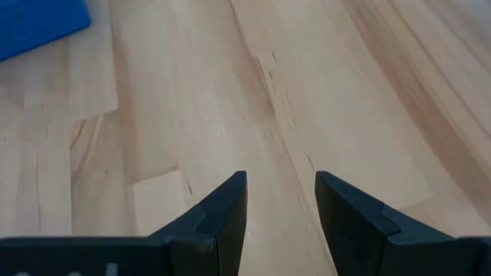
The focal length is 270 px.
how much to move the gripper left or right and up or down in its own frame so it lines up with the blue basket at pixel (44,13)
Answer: left by 8.9 inches, up by 3.0 inches
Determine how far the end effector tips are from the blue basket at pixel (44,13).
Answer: 12.0 inches
